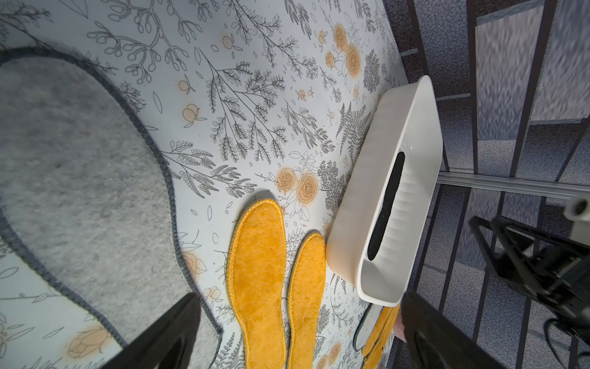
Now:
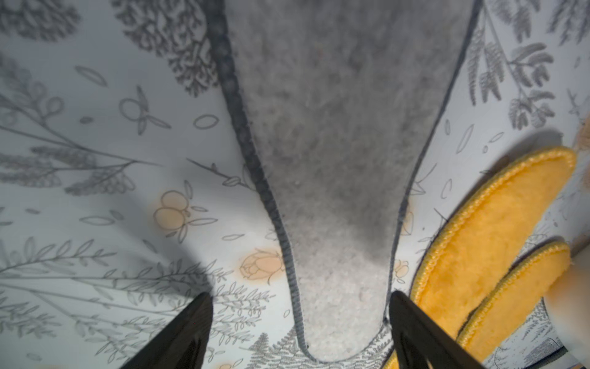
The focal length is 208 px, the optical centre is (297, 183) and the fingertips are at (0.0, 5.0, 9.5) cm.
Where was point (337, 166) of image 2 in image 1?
[118, 261]
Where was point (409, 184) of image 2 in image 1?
[176, 249]
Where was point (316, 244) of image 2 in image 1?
[126, 307]
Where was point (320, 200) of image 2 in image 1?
[116, 281]
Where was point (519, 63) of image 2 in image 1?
[218, 175]
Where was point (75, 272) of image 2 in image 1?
out of view
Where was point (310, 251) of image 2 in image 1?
[124, 313]
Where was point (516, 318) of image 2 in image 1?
[318, 284]
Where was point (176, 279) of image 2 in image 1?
out of view
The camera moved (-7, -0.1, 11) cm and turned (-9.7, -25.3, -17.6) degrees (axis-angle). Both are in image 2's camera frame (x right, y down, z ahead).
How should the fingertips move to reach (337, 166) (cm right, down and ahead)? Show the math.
Same point in image 1: (118, 261)
Lens distortion: small
Without the rotation = (118, 261) rotated by (9.7, 25.3, 17.6) degrees = (235, 179)
Shift in x = 235 - 337 = -102 px
Pixels from centre = 235 - 297 = -62 px
Depth = (focal length * move right - pixels from centre * move ahead) / shift = (208 * (-7) - (-62) * 11) / (-102) = (-1456 - (-682)) / (-102) = -774 / (-102) = 7.6 cm
Right of the camera = (x - centre x) * depth / focal length = (337 - 297) * 7.6 / 208 = 1.5 cm
Down from the camera = (y - centre y) * depth / focal length = (166 - 183) * 7.6 / 208 = -0.6 cm
Offset = (right, down, depth) - fingertips = (1.5, -0.6, 7.6) - (0.0, 5.0, 9.5) = (1.5, -5.6, -1.9) cm
Between the fingers? no
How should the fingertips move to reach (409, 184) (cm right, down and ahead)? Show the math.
Same point in image 1: (176, 249)
Lens distortion: small
Without the rotation = (176, 249) rotated by (9.7, 25.3, 17.6) degrees = (273, 185)
Shift in x = 273 - 409 = -136 px
Pixels from centre = 273 - 297 = -24 px
Depth = (focal length * move right - pixels from centre * move ahead) / shift = (208 * (-7) - (-24) * 11) / (-136) = (-1456 - (-264)) / (-136) = -1192 / (-136) = 8.8 cm
Right of the camera = (x - centre x) * depth / focal length = (409 - 297) * 8.8 / 208 = 4.7 cm
Down from the camera = (y - centre y) * depth / focal length = (184 - 183) * 8.8 / 208 = 0.0 cm
Offset = (right, down, depth) - fingertips = (4.7, 0.0, 8.8) - (0.0, 5.0, 9.5) = (4.7, -5.0, -0.7) cm
Between the fingers? no
